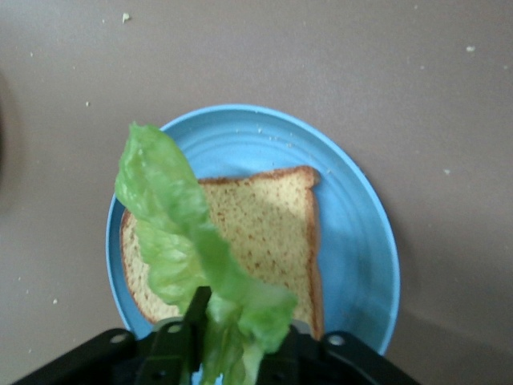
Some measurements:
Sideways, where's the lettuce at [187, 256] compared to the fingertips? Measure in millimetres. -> Left by 25 millimetres.
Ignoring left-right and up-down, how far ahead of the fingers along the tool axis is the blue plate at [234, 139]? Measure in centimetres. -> 4.1 centimetres.
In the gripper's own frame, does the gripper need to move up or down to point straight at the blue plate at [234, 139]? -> Up.
